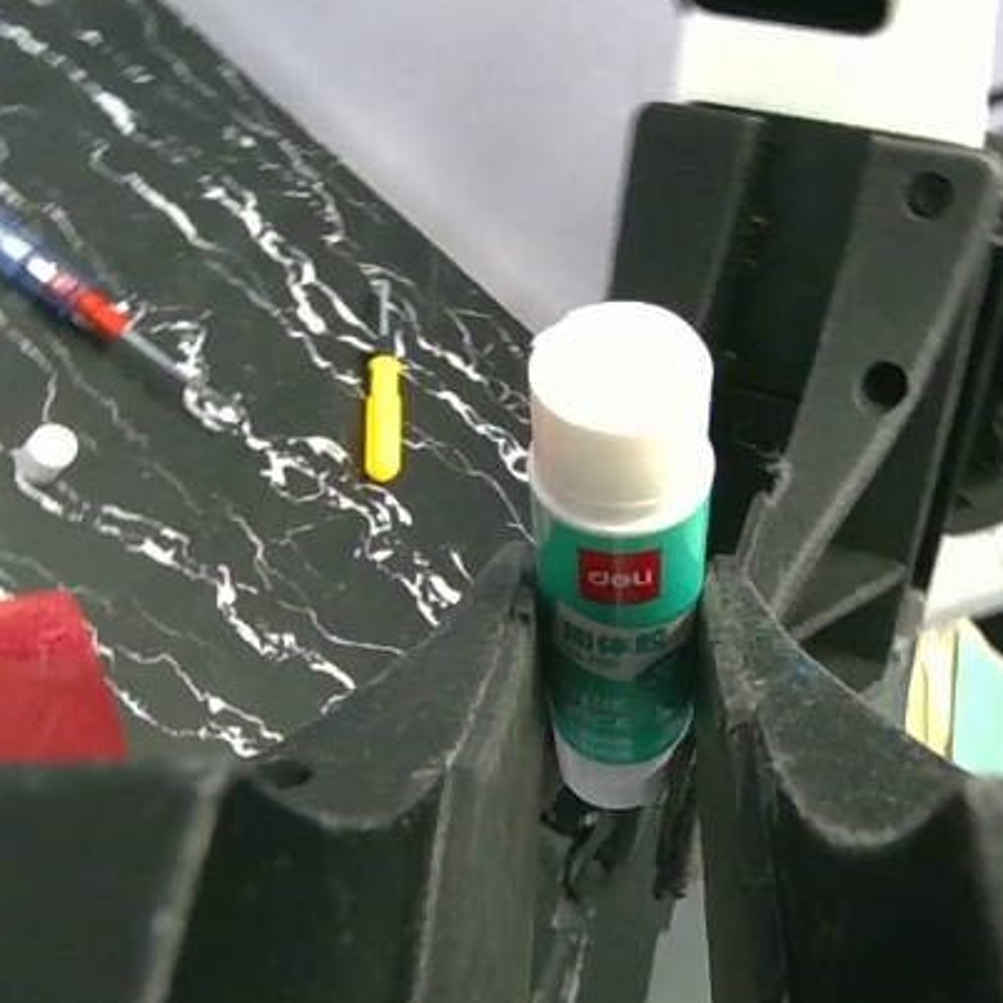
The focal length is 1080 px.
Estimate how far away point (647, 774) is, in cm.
14.0
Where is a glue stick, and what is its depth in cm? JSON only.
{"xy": [622, 370], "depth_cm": 10.1}
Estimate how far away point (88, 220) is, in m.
0.581
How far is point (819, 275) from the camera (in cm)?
18.8
